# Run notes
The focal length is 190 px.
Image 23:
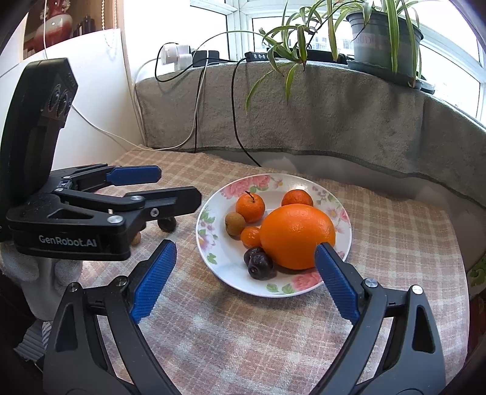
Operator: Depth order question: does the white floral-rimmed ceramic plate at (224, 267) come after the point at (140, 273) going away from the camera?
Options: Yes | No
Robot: Yes
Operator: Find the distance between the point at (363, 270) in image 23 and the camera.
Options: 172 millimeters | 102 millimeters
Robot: 172 millimeters
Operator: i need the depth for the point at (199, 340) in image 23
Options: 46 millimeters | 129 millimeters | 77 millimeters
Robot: 129 millimeters
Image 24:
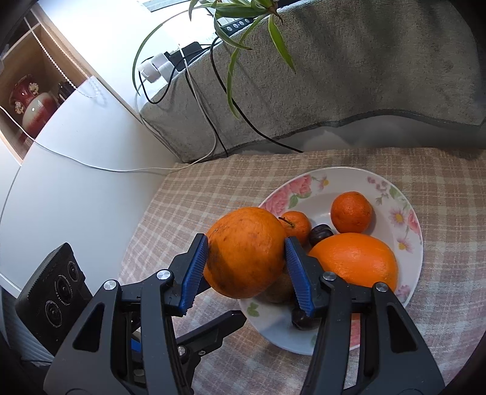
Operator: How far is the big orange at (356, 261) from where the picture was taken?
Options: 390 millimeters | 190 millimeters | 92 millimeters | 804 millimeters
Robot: 92 millimeters
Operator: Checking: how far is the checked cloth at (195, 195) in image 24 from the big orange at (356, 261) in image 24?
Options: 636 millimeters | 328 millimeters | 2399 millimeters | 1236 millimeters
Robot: 328 millimeters
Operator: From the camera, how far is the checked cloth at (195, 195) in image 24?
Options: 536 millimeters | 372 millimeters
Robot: 372 millimeters
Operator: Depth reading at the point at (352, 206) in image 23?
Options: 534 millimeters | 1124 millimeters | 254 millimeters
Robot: 254 millimeters
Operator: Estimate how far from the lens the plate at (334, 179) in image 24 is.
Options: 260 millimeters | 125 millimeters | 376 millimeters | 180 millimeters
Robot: 180 millimeters
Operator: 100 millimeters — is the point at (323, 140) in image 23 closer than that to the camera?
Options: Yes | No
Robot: No
